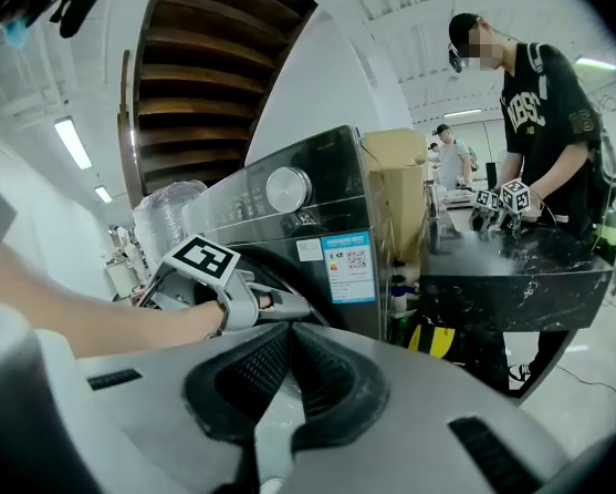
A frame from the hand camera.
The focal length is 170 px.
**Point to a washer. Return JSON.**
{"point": [322, 209]}

